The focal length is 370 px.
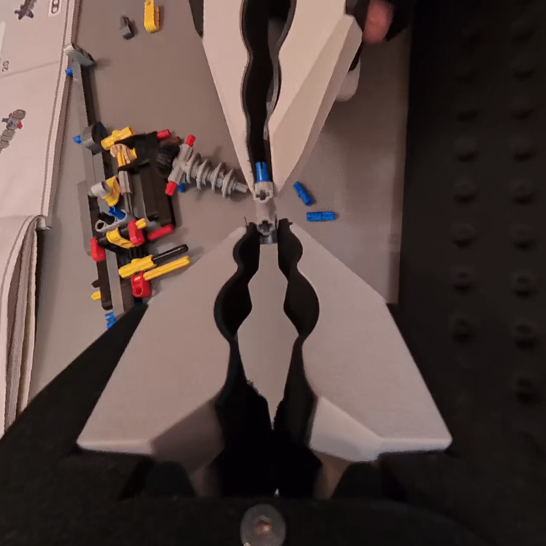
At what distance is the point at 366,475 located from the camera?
0.195ft

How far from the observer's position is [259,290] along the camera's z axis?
213mm

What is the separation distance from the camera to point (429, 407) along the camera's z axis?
7.1 centimetres

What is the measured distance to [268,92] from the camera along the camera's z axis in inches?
6.22

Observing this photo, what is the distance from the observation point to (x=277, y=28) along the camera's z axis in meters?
0.158

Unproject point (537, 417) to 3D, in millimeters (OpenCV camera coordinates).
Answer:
(105, 57, 149)

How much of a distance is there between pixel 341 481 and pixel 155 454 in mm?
31

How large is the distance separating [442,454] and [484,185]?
0.149m

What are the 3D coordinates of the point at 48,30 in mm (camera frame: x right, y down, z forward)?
(-186, -200, 304)

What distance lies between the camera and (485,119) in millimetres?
181

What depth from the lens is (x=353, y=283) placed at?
0.342 feet

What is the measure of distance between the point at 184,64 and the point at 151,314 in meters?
0.236

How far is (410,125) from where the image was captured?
0.202 metres

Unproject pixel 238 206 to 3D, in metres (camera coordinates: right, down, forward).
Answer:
(-0.021, -0.041, 0.228)

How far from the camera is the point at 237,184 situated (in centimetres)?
22.1
